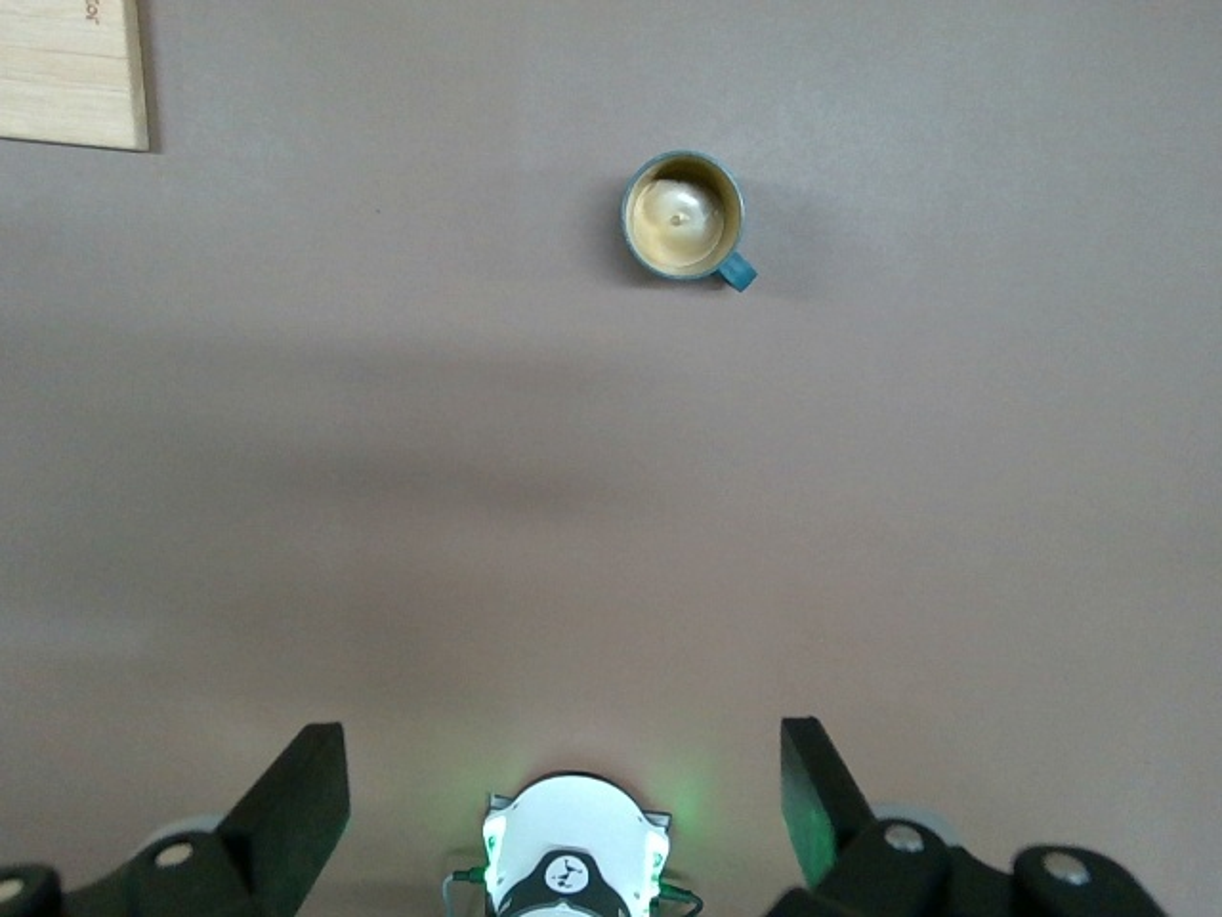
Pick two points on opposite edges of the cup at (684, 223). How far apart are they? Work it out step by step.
Actual span ≈ 9.3 cm
Opposite edges: (672, 151), (694, 279)
Span in the image = sqrt((694 - 672)^2 + (279 - 151)^2) = 130 px
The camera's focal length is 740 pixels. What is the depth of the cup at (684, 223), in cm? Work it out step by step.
Depth = focal length * actual span / span in the image = 740 * 9.3 / 130 = 52.9 cm
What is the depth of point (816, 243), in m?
0.576
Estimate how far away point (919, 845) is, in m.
0.102
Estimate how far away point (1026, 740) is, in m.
0.692
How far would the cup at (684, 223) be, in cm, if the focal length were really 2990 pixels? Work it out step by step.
Depth = focal length * actual span / span in the image = 2990 * 9.3 / 130 = 213.9 cm
